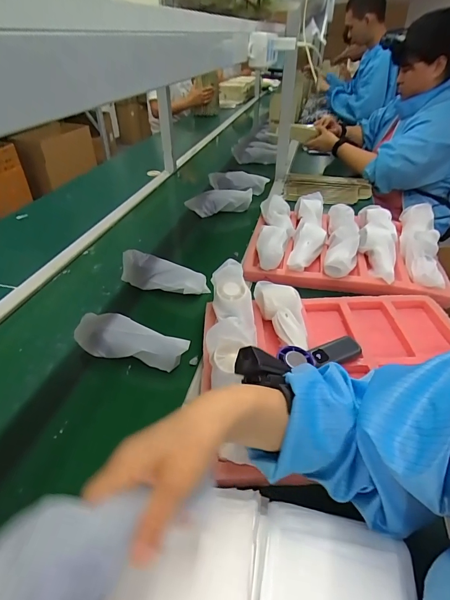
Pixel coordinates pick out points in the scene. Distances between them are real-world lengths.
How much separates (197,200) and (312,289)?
449mm

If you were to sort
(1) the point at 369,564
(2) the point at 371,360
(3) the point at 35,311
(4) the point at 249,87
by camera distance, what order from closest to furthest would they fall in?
(1) the point at 369,564
(2) the point at 371,360
(3) the point at 35,311
(4) the point at 249,87

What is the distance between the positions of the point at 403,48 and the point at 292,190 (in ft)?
1.668

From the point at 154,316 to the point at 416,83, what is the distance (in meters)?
1.105

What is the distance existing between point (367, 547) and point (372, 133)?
4.742ft

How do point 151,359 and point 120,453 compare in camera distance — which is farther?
point 151,359

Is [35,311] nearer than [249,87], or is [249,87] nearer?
[35,311]

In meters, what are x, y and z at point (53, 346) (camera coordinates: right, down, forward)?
(-0.301, 0.081, 0.618)

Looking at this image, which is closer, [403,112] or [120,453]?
[120,453]

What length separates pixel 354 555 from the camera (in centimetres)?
33.0

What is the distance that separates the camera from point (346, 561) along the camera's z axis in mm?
328

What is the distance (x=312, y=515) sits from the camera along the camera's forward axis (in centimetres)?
36.7

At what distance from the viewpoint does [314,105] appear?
75.97 inches

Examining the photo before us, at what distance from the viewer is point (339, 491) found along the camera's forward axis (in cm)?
34.5

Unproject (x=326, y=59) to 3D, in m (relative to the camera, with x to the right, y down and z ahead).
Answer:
(0.689, -1.626, 2.372)

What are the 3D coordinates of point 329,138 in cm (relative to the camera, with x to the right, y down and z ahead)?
(39.0, -60.3, 130.8)

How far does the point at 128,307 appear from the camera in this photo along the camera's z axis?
0.732 metres

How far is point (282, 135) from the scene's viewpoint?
134.5 cm

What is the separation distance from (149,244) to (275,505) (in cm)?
101.9

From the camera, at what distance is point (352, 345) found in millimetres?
540

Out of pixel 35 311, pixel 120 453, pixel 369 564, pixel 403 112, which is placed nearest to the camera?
pixel 120 453

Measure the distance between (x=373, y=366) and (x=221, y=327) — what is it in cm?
24.4

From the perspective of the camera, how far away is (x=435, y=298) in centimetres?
69.0
